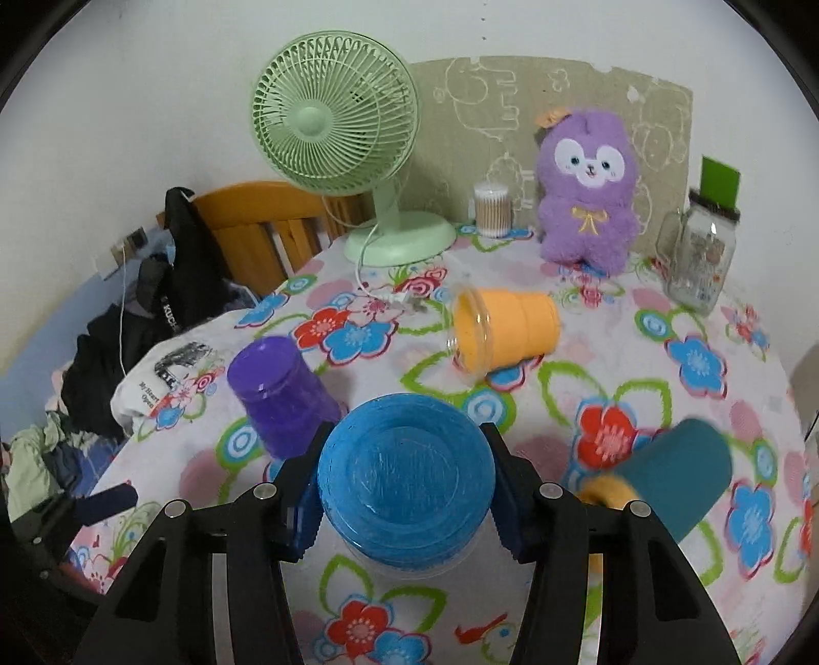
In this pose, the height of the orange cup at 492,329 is 6.9 centimeters.
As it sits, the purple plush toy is 19.2 centimeters tall.
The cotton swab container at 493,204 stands 7.5 centimeters high.
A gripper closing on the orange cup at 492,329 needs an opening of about 5.8 centimeters.
